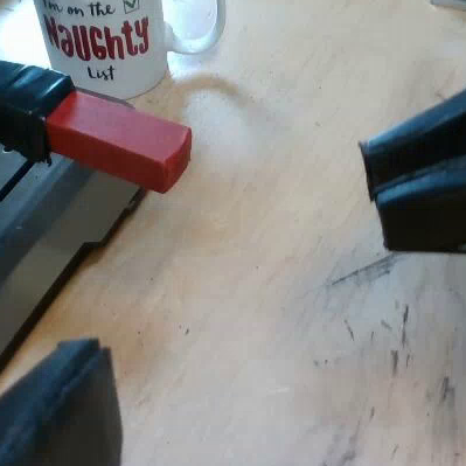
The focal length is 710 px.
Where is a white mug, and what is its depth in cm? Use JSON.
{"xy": [95, 12], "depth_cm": 43.5}
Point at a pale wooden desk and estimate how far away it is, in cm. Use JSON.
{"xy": [252, 245], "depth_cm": 40.7}
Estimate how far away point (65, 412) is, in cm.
9.6
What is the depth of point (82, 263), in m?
0.395
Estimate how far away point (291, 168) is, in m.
0.451
